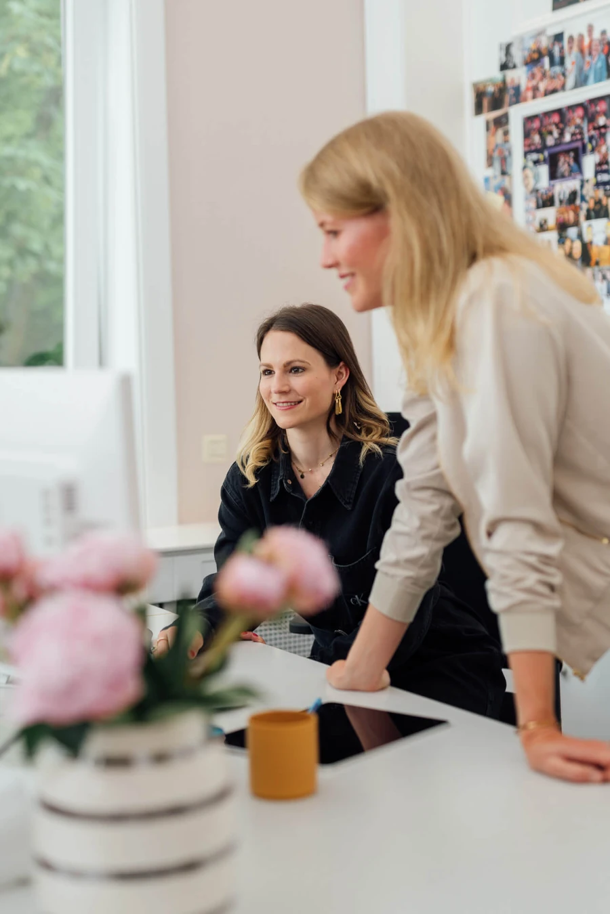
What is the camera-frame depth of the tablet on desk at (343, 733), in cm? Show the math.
Edge pixels: (225, 741), (442, 723)
Physical size across the view ≈ 26.9 cm
Apparent size = √((442 - 225)² + (741 - 723)²) = 218 px
Focal length ≈ 1000 px
Depth = focal length × physical size / apparent size = 1000 × 26.9 / 218 = 123.4 cm
